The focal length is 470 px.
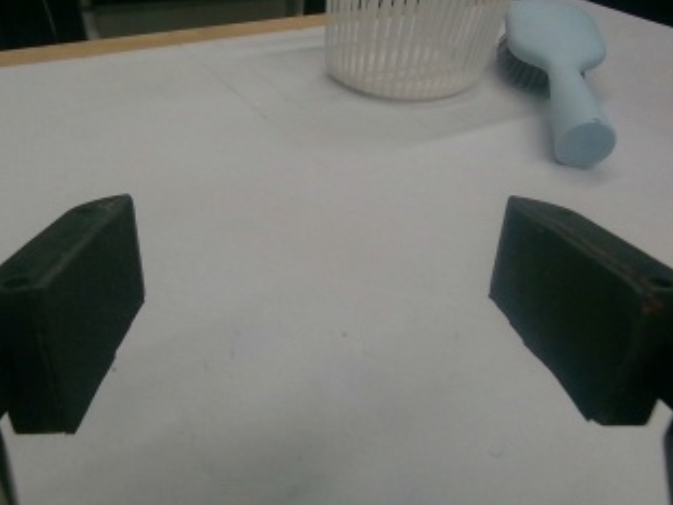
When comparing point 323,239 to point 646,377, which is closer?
point 646,377

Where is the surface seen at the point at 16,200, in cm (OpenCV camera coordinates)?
(-15.0, -2.4, 20.5)

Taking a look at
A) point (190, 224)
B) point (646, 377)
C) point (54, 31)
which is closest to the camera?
point (646, 377)

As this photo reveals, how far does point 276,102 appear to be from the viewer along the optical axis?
31.8 centimetres

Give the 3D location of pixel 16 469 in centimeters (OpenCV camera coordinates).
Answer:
(-8.8, 6.0, 12.0)

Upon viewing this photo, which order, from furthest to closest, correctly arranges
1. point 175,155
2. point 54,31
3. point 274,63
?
point 54,31 > point 274,63 > point 175,155

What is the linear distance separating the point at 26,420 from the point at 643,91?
1.560 ft

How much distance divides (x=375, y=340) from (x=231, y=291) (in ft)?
0.192

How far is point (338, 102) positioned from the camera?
1.077 ft

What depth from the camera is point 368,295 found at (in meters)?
0.189

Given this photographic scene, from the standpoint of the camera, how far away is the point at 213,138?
0.271 metres

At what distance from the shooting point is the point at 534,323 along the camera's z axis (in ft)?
0.314

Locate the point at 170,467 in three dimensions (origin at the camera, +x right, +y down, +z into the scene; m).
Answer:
(-0.047, 0.061, 0.127)

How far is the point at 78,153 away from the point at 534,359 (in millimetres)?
240

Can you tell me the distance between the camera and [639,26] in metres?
0.567

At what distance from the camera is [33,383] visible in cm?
6.9

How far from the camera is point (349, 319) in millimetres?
178

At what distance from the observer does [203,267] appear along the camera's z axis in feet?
0.618

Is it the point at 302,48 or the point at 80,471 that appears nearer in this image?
the point at 80,471

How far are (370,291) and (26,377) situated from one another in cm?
13.7

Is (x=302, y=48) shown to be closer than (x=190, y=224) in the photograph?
No

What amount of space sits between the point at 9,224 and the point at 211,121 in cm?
13.4

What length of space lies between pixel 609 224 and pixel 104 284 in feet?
0.802
